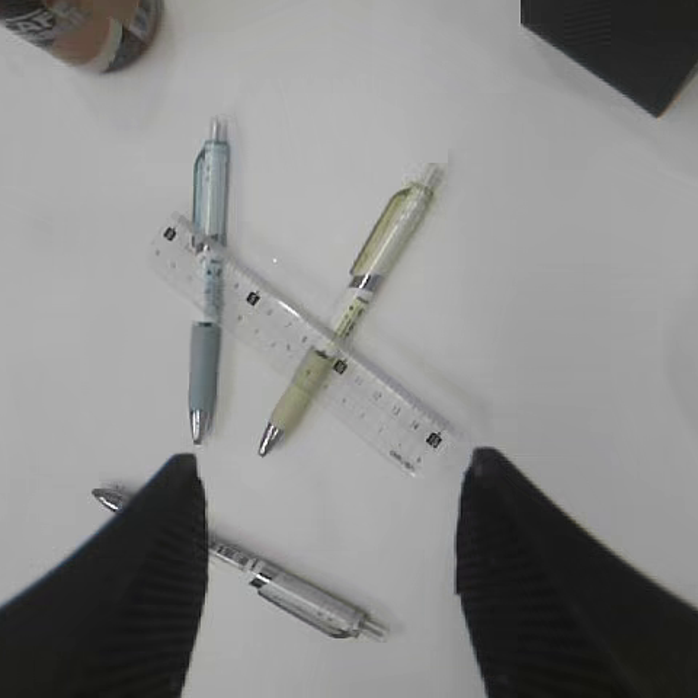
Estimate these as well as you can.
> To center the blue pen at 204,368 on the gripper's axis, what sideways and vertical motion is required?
5.3 centimetres left, 8.3 centimetres down
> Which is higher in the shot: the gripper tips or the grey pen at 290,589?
the gripper tips
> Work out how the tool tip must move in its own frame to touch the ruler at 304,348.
0.7 centimetres left, 7.1 centimetres down, 18.9 centimetres forward
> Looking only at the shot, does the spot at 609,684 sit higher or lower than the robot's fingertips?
lower
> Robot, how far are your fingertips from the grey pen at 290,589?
21.9 centimetres
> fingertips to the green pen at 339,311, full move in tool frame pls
0.9 centimetres right, 5.5 centimetres down, 19.2 centimetres forward
